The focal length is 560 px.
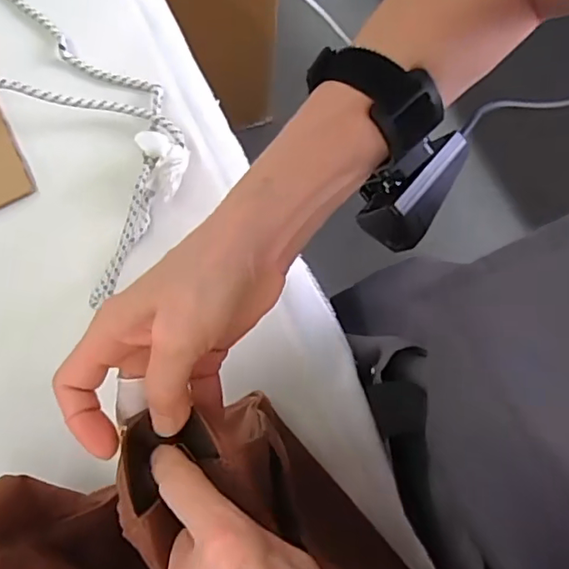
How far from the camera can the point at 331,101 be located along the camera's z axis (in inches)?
10.46

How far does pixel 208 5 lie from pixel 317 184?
88.5cm

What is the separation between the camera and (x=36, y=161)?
431 millimetres

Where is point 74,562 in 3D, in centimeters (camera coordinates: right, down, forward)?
(-12.2, 15.8, 31.6)

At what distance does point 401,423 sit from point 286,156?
0.598 ft

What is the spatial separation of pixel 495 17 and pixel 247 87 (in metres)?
1.107

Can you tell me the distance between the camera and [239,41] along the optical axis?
1126 mm

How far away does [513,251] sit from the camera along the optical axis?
0.181 metres

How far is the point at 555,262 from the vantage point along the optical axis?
0.543 feet

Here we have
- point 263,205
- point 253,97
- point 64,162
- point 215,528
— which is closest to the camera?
point 215,528

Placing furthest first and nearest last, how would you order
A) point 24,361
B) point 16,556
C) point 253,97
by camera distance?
point 253,97
point 24,361
point 16,556

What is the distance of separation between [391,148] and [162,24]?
0.329 meters

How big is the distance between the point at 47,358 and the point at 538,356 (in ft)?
1.075

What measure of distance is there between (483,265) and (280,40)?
3.572ft

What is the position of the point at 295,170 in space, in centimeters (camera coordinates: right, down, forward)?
(0.3, -5.3, 25.7)

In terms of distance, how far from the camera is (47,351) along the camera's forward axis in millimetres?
390

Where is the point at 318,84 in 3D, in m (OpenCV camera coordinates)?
(0.015, -0.099, 0.275)

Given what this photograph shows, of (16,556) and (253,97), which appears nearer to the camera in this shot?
(16,556)

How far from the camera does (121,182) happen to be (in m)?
0.435

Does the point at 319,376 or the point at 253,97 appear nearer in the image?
the point at 319,376

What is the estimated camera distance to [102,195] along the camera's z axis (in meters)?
0.432

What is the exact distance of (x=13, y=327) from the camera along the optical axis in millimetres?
395
